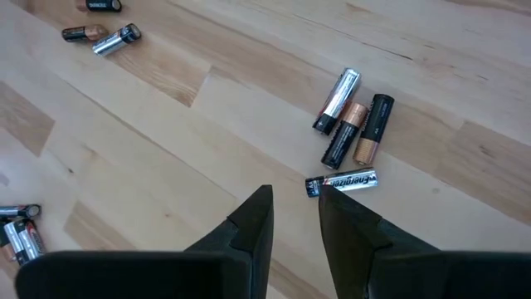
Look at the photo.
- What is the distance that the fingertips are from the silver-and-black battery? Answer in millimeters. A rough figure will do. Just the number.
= 88
